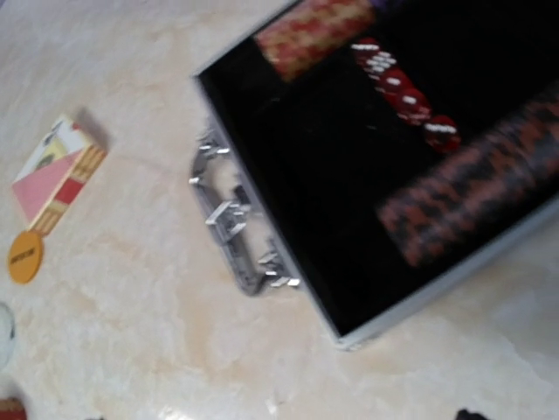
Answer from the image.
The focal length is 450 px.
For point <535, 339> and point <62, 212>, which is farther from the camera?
My answer is point <62, 212>.
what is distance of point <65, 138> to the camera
Close to 0.352 m.
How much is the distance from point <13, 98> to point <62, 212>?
approx 0.201 m
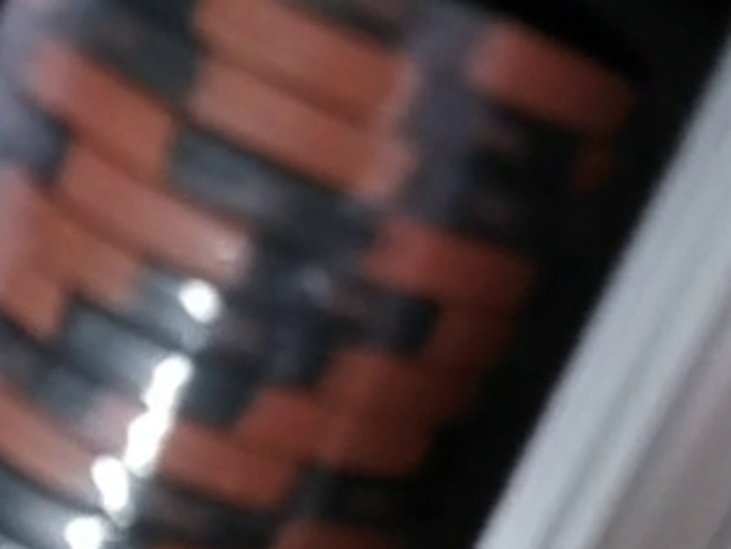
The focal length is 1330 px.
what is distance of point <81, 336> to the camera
Close to 0.068 m.
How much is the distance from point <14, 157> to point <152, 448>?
approx 0.017 m
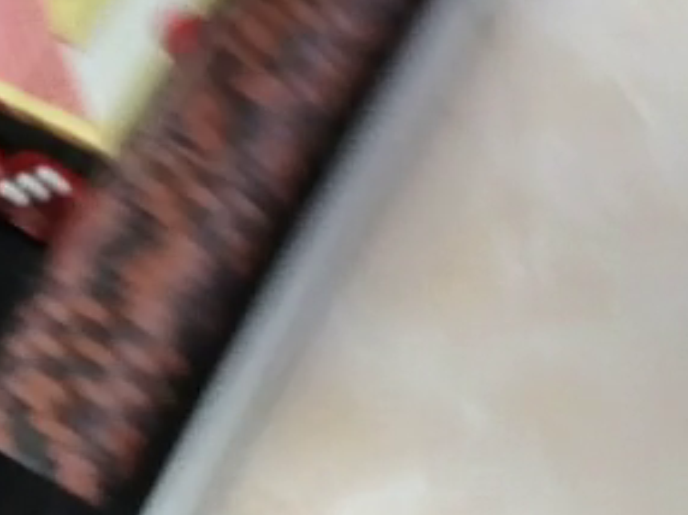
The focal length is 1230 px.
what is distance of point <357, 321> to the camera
Close to 0.279 m.
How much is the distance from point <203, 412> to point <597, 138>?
approx 0.113 m
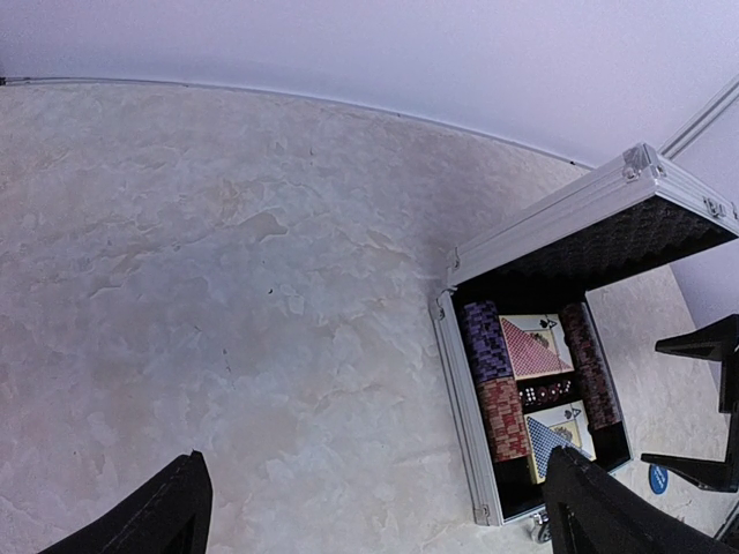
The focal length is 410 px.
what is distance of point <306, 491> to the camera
Close to 0.258 m.
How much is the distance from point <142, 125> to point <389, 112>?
approx 0.322 m
